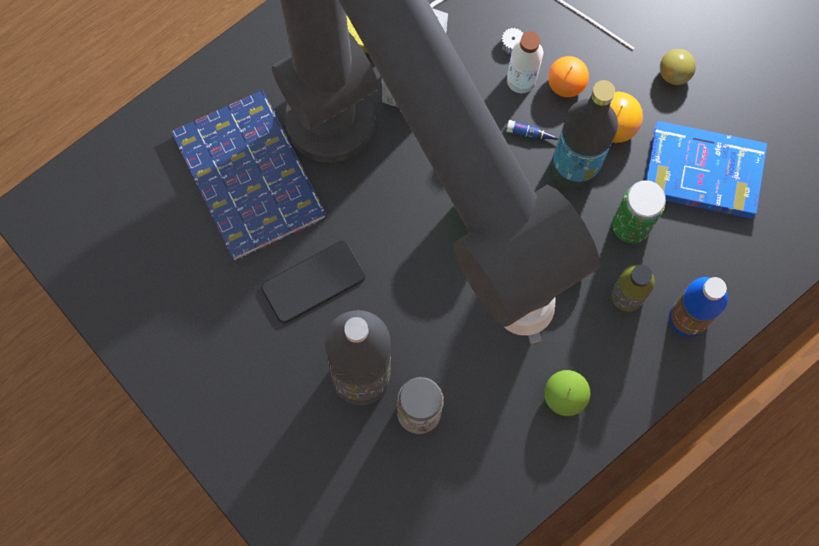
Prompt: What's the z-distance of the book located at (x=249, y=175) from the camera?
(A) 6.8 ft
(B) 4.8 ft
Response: A

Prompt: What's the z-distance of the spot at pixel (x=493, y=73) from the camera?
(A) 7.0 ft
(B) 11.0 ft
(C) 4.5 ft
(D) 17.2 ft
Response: A

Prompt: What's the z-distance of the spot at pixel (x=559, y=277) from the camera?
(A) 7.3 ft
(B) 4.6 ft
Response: B

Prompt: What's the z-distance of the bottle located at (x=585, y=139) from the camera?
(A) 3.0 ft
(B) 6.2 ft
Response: B

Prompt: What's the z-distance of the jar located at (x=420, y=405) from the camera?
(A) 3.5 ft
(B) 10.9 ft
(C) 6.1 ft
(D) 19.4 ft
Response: C

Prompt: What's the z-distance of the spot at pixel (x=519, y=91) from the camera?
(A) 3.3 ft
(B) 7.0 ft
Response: B

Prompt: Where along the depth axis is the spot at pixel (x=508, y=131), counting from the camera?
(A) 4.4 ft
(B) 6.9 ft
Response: B

